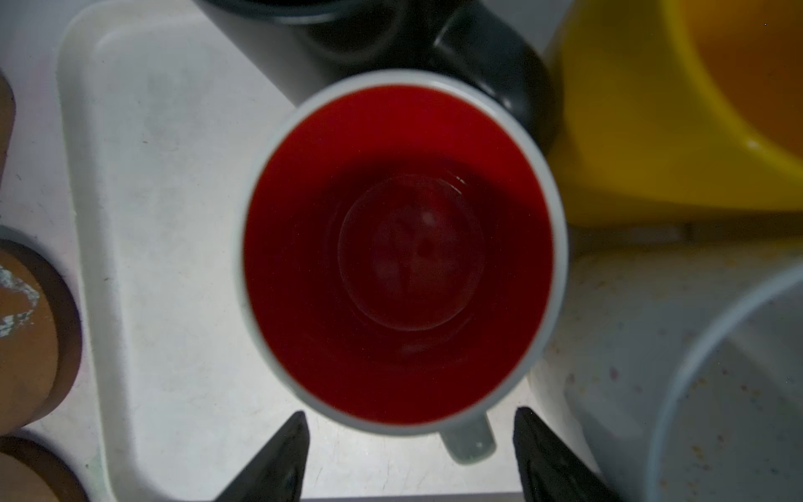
**Relative to the gripper, how far over to the left or right is the tray located at (171, 110)? Give it in cm. Count left as positive.**
12.8

**Relative to the gripper's current aim, how far over and up or down is the black mug located at (310, 42)? Give it in cm. Count left and down as positive.**
[2.0, -10.0]

**fingertips to the black mug located at (310, 42), forward component along the gripper's axis only? Give it in cm.**
1.3

**Relative to the claw's center line in the wrist camera, how far up or down is the tray located at (171, 110)? Give it in cm. Positive means down.**
-8.7

**Forward gap along the approach axis between gripper tips and the tray located at (171, 110)? Give it in cm.**
11.4

